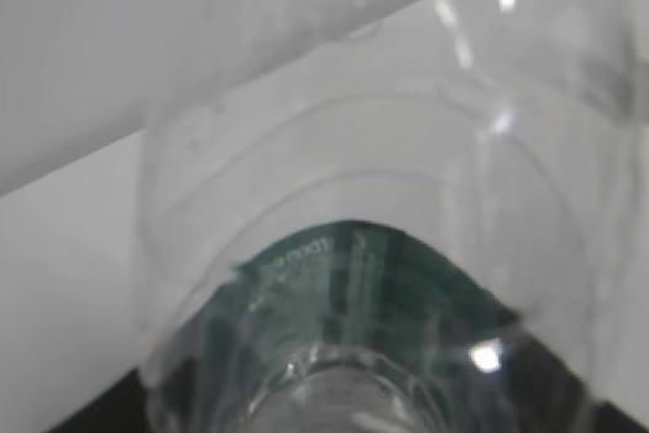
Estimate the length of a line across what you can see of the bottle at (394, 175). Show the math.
Real size: about 22.2 cm
Endpoints: (142, 175), (634, 175)
Size in the image = 634 - 142 = 492 px
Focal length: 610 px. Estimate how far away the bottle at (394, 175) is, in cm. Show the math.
Depth = focal length * real size / size in the image = 610 * 22.2 / 492 = 27.5 cm
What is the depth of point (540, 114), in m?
0.327
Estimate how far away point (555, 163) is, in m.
0.290
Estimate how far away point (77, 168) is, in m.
0.254
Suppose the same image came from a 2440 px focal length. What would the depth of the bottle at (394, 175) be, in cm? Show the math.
Depth = focal length * real size / size in the image = 2440 * 22.2 / 492 = 110.1 cm
